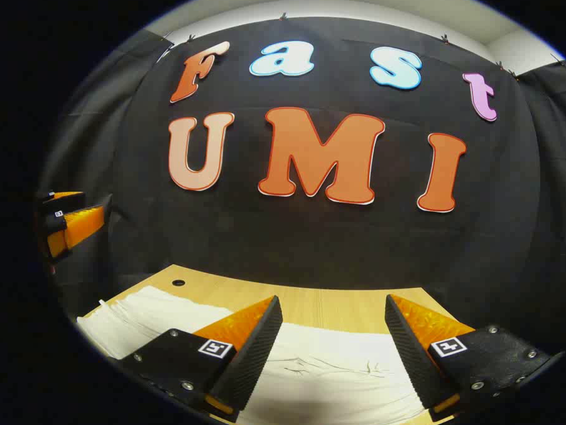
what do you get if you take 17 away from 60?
43
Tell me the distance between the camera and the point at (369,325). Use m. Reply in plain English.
I'd say 0.450m.
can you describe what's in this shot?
A fisheye view of two black and orange gripper fingers over a wooden table with white cloth on it, facing a black curtain with colourful letters.
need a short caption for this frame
Gripper facing colourful letters on black curtain
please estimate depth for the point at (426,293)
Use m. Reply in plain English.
About 0.590m from the camera.
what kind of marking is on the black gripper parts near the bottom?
black and white square tags
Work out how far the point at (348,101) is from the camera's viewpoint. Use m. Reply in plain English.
Somewhere near 0.525m.
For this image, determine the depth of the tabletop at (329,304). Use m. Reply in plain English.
About 0.585m.
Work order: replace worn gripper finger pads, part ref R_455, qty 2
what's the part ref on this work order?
The part ref is R_455.
